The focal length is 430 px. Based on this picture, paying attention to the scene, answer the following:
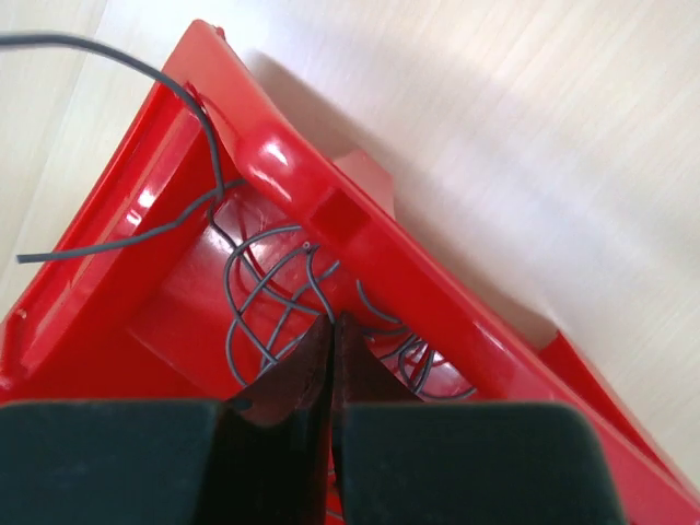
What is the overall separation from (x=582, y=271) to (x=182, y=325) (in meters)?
0.143

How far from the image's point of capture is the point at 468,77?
0.127 meters

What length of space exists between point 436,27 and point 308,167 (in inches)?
2.99

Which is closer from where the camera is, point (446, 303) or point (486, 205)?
point (446, 303)

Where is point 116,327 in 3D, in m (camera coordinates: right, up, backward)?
(-0.084, -0.022, -0.153)

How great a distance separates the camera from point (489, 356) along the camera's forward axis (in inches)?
3.45

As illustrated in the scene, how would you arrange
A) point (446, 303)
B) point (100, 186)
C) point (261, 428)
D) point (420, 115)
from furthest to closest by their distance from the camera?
point (420, 115)
point (100, 186)
point (446, 303)
point (261, 428)

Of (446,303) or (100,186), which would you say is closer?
(446,303)

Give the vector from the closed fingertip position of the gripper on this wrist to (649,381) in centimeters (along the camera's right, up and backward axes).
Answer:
(11.1, -2.2, -0.3)

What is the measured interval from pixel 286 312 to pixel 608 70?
0.412 feet

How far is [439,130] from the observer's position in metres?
0.132

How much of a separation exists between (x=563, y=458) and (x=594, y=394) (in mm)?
115

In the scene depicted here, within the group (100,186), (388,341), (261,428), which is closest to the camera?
(261,428)

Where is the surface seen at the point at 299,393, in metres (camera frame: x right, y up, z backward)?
(-0.010, -0.023, -0.079)

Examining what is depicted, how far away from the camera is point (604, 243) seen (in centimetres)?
13.8

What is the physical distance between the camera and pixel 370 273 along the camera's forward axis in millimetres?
85

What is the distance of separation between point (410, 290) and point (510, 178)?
70 millimetres

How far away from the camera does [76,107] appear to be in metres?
0.139

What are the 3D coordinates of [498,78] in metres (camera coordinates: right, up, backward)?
(0.043, 0.055, -0.126)

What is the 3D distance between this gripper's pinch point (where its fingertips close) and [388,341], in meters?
0.020

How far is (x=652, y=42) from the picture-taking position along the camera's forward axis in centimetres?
12.0

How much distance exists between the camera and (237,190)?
140 mm

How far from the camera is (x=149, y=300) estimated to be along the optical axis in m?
0.158

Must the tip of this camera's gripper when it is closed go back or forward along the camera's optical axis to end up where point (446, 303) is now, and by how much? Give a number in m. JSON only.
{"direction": "back", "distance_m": 0.064}

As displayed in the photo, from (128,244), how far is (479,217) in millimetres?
104

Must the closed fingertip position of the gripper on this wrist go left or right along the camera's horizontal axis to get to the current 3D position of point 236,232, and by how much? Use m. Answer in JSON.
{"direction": "left", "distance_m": 0.034}

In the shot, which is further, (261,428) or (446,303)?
(446,303)
